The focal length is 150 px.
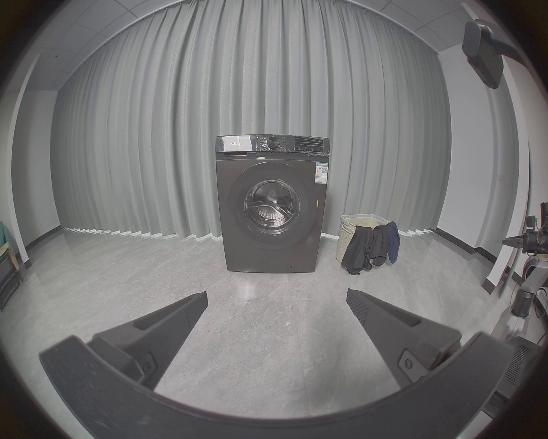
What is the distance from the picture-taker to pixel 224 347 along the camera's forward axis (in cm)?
49.5

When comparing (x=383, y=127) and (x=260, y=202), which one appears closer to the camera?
(x=260, y=202)

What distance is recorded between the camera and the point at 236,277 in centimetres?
93.6

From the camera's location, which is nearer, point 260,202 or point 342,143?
point 260,202

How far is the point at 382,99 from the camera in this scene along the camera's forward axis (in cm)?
101.0

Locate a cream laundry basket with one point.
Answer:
(351, 224)

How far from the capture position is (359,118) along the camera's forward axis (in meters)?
1.117

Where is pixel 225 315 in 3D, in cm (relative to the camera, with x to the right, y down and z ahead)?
(-24.6, 48.6, 65.8)

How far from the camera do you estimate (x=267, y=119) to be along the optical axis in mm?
1129

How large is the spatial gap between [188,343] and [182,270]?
577 millimetres

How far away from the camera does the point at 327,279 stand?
3.032 feet

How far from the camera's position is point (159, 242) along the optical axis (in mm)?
1299

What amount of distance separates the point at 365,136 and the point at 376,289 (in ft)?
4.246

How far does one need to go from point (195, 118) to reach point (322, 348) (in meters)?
1.797

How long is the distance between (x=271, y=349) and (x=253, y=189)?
761 mm

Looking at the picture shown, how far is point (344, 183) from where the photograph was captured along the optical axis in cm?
129.7

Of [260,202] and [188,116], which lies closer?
[260,202]

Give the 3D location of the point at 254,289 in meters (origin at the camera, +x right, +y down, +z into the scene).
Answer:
(-0.114, 0.422, 0.838)
